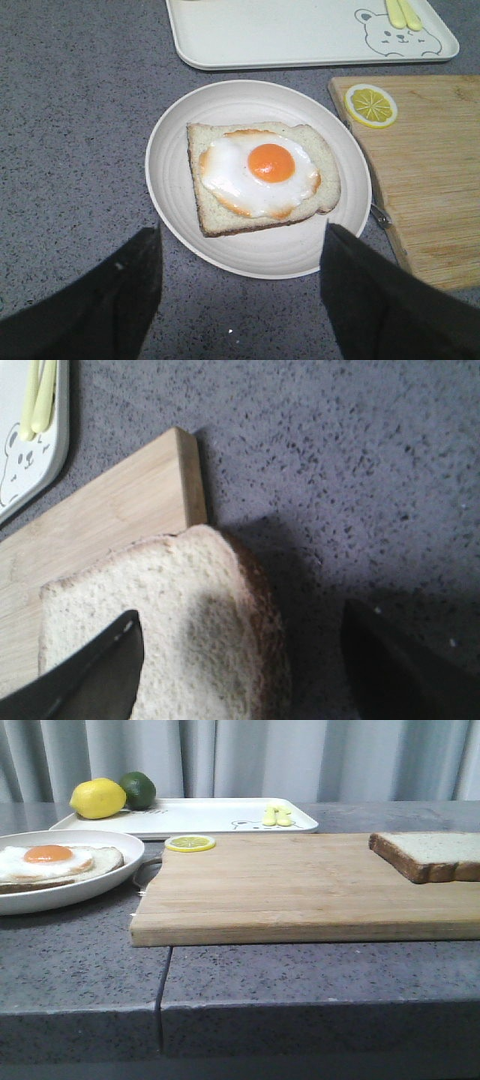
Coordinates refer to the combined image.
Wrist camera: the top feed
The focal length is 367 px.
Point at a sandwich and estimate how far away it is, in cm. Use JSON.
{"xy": [262, 176], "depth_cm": 31.3}
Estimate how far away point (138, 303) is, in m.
0.090
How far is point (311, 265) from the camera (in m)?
0.288
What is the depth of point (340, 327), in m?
0.098
